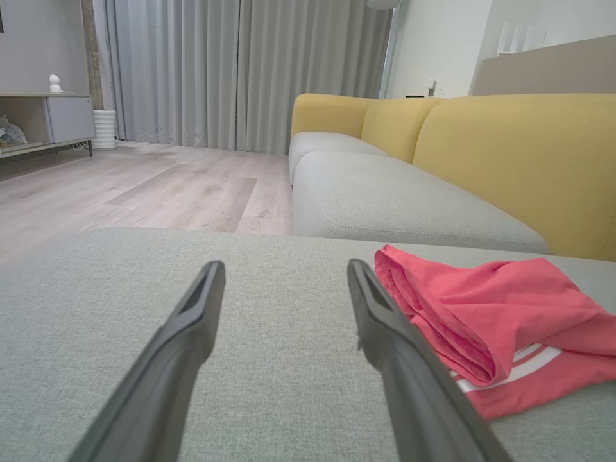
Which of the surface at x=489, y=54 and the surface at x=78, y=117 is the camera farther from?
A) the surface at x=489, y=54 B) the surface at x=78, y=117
B
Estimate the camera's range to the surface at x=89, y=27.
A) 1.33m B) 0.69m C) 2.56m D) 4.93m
C
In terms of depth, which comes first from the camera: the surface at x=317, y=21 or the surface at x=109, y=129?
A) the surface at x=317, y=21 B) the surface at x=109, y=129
B
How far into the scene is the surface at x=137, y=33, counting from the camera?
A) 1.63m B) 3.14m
B
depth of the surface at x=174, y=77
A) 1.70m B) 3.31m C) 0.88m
B
